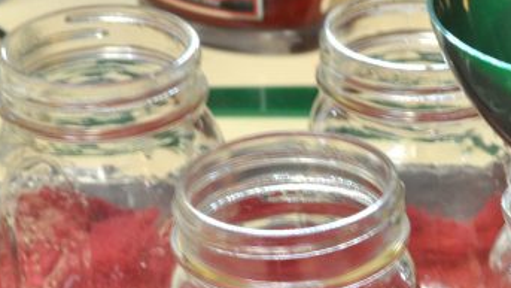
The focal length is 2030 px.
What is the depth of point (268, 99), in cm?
86.5
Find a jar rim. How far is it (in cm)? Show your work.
Location: (258, 144)
Edge pixels: (178, 185), (398, 179)
Size in pixels = √((398 - 178)² + (185 - 179)²) = 220 px
Physical size ≈ 6.8 cm
Distance from the camera = focal length × physical size / size in pixels = 2030 × 6.8 / 220 = 62.7 cm
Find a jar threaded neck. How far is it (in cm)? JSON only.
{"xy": [100, 72], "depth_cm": 72.6}
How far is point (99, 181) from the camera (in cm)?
72.1
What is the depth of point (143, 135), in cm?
67.5
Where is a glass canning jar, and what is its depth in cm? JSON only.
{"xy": [94, 197], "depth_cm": 72.3}
